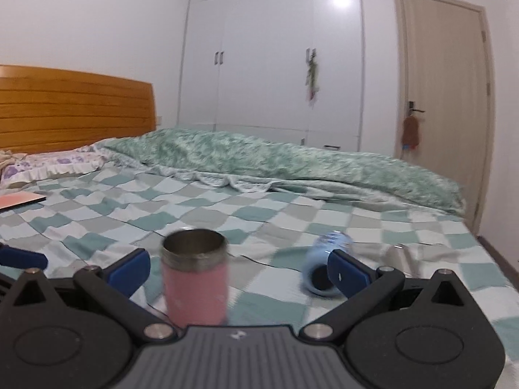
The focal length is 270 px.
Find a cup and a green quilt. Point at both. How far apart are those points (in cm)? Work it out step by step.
Cup: pixel (195, 283), depth ~ 27.3 cm
Green quilt: pixel (294, 161), depth ~ 107.1 cm
Difference in the image plane ~ 33.4 cm
Depth difference = 107.1 - 27.3 = 79.8 cm
Straight-line distance = sqrt(difference in the image plane**2 + depth difference**2) = sqrt(33.4**2 + 79.8**2) = 86.5 cm
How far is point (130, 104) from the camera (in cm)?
189.6
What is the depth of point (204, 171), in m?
1.167
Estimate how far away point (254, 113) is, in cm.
227.5
